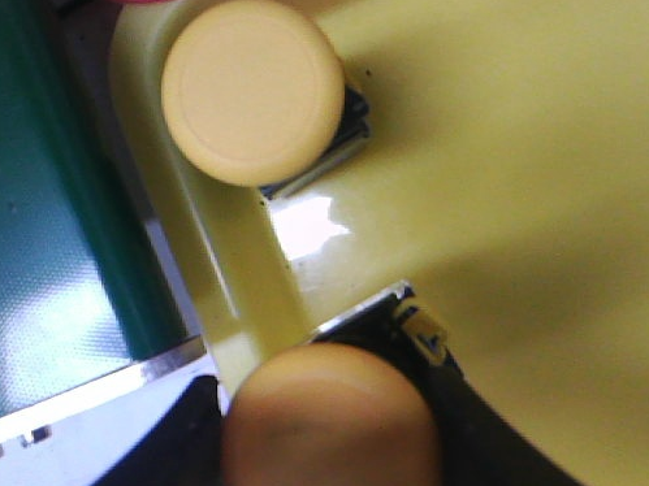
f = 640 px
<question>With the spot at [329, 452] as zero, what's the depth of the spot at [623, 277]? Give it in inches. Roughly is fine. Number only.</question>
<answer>4</answer>
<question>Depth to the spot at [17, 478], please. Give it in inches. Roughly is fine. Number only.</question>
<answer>9</answer>
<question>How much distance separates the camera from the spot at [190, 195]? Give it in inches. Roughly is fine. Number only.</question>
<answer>7</answer>
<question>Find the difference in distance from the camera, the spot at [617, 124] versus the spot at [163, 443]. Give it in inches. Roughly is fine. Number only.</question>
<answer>4</answer>
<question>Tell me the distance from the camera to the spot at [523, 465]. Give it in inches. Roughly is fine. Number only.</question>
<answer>3</answer>
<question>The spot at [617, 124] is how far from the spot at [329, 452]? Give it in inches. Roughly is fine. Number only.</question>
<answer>6</answer>
